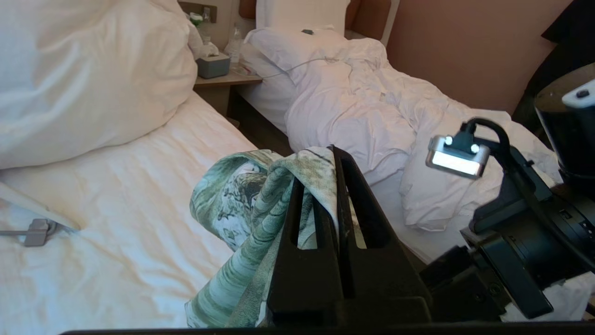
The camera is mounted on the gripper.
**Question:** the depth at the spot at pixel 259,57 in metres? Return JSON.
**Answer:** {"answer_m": 1.59}

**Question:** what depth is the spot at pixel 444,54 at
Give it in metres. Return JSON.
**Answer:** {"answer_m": 2.24}

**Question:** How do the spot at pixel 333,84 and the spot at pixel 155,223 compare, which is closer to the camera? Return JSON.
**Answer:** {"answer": "spot at pixel 155,223"}

